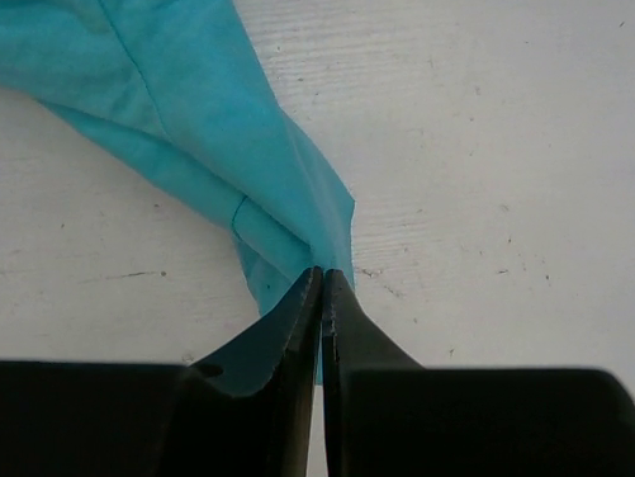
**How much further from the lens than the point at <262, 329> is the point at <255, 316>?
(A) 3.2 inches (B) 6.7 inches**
B

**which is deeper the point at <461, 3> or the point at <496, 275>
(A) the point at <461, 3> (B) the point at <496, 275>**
B

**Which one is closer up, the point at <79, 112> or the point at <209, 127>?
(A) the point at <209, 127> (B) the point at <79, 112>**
A

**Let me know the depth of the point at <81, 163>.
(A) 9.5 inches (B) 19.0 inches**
A

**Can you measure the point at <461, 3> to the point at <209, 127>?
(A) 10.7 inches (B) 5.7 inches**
B

